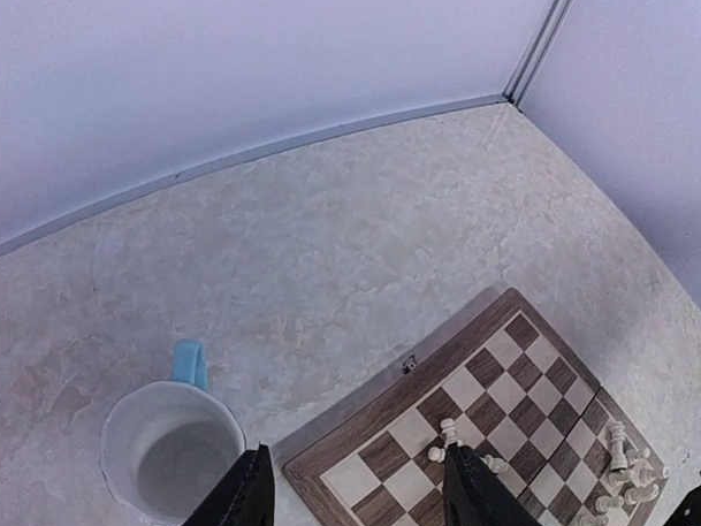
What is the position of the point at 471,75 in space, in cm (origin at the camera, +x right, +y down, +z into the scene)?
(21.0, -32.7, 63.8)

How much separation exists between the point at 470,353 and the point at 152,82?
40.5cm

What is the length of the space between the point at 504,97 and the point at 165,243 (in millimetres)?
694

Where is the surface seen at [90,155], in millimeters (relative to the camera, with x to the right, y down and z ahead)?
(-282, -116, 368)

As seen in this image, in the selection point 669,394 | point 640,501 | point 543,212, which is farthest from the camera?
point 543,212

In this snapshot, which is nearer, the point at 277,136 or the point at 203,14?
the point at 203,14

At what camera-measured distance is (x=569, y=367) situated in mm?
356

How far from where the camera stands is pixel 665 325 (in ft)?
1.48

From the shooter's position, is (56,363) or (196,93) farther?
(196,93)

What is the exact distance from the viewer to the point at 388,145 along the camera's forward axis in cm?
53.1

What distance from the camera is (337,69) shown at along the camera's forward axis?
483mm

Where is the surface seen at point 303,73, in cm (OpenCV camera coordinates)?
(-5.8, -23.2, 45.9)

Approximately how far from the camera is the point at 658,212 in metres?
0.57

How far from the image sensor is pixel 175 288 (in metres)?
0.36

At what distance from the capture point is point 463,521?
0.08 metres

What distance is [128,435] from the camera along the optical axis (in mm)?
204

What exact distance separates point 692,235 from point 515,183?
1.189 feet

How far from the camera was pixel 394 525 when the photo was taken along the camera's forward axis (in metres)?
0.25

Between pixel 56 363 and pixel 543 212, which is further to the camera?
pixel 543 212

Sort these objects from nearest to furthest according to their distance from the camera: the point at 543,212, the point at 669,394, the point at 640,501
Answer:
the point at 640,501, the point at 669,394, the point at 543,212

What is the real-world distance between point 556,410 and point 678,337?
30.3 centimetres

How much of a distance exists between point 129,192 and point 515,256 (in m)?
0.46

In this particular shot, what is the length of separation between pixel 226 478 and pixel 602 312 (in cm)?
49.8
